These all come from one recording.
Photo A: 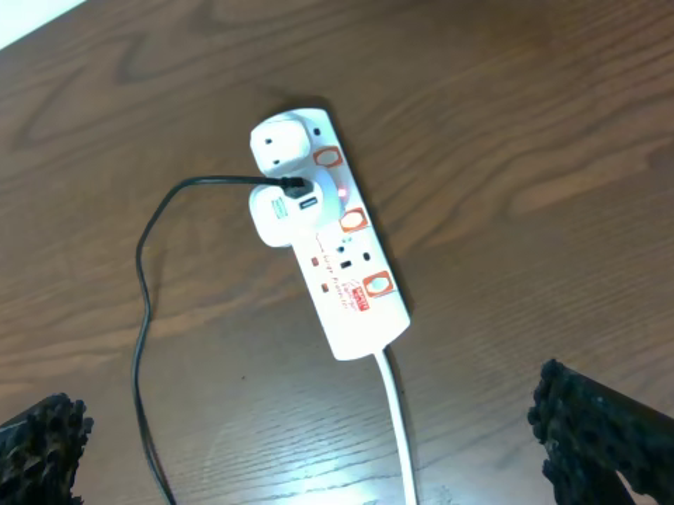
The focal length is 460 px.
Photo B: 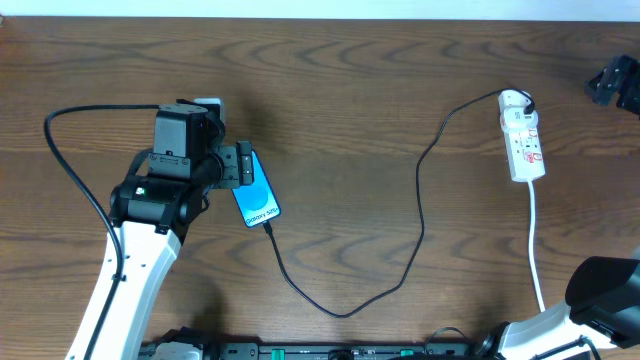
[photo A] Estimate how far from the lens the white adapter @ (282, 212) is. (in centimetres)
Roughly 33.7 centimeters

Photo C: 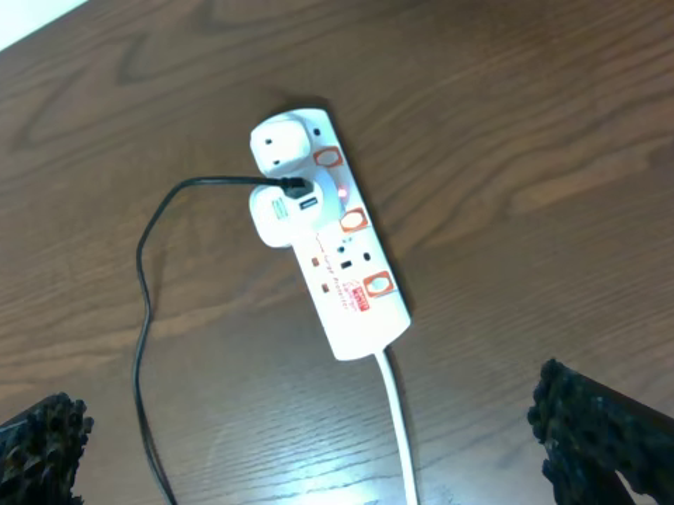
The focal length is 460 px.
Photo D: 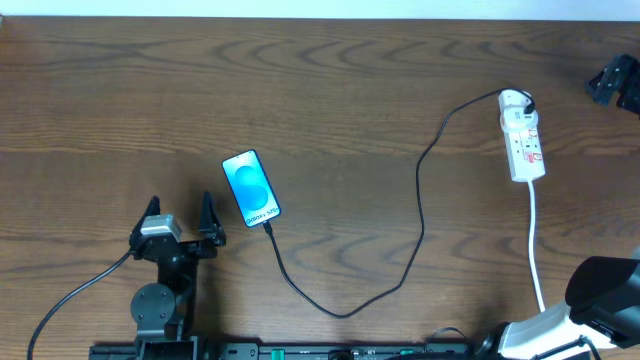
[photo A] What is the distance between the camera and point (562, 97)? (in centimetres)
Roughly 37.4 centimeters

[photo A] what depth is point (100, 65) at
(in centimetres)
Roughly 42.9 centimeters

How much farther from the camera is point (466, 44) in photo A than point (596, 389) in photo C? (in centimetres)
29.9 centimeters

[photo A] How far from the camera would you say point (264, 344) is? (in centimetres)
Roughly 39.5 centimeters

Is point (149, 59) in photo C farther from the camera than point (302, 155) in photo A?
Yes

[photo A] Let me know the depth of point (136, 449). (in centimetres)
Roughly 41.0 centimeters

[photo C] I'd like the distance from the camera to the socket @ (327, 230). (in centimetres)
Roughly 36.3 centimeters

